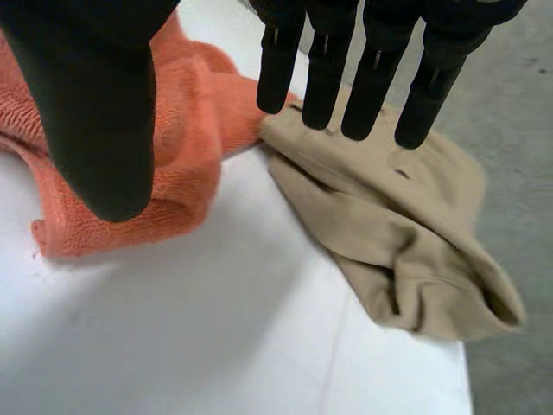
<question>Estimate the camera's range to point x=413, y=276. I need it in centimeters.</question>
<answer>25.3 centimeters or so.</answer>
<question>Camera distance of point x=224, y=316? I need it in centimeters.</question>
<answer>Approximately 19.4 centimeters.</answer>
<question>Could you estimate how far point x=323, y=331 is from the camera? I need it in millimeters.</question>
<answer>Roughly 226 millimeters from the viewpoint.</answer>
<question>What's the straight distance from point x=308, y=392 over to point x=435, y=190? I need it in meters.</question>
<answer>Approximately 0.247 meters.</answer>
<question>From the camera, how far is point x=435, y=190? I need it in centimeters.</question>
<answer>35.0 centimeters or so.</answer>
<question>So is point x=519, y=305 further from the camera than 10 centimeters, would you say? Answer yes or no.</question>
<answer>yes</answer>
